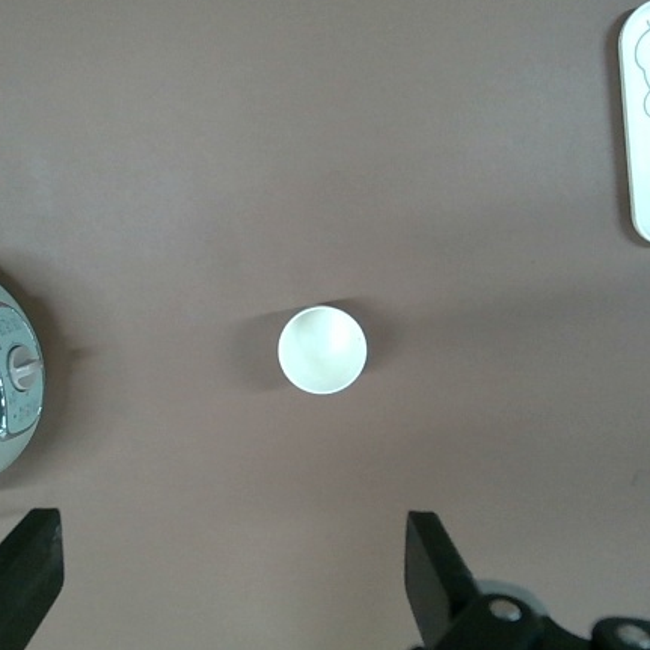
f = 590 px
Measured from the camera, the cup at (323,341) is 51.7 cm away.
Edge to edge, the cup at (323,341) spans 7.6 cm.
